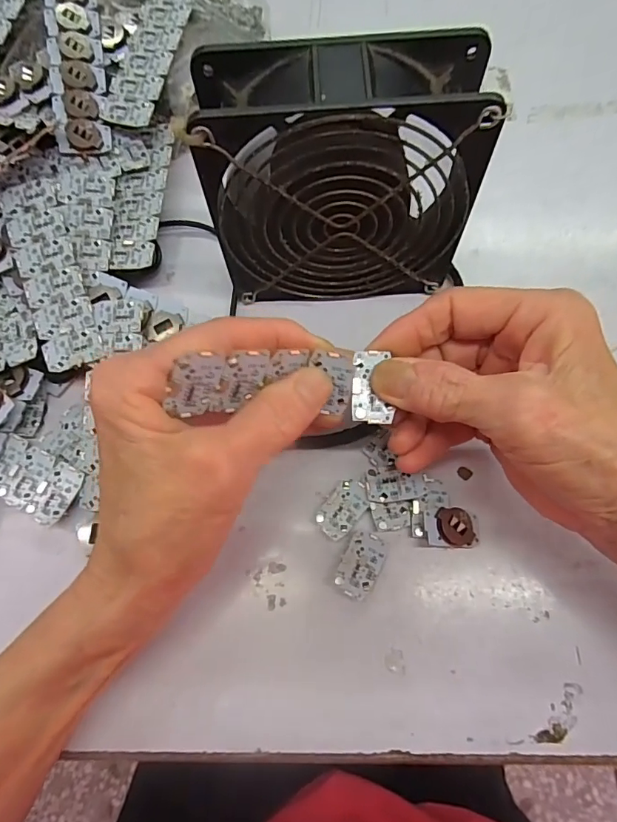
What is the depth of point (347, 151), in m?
0.210
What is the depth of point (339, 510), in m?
0.229
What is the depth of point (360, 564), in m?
0.222
